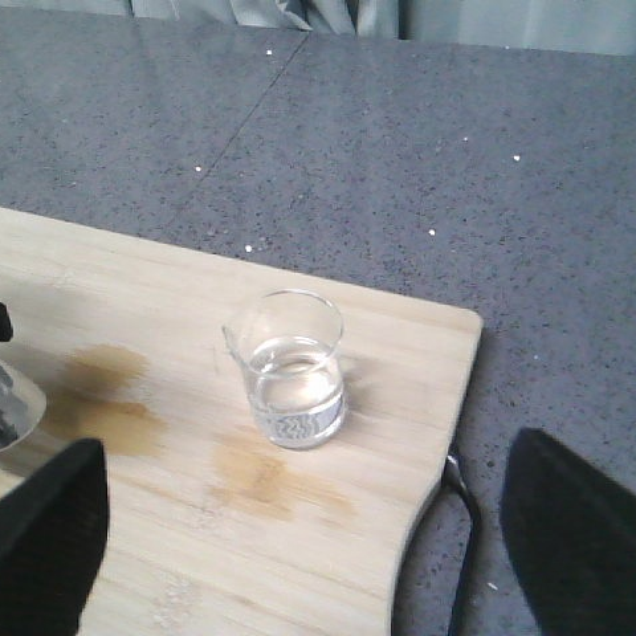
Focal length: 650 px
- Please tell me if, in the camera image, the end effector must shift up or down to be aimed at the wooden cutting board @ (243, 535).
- down
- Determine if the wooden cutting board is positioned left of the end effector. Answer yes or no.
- yes
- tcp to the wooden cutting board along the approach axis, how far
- around 12.4 centimeters
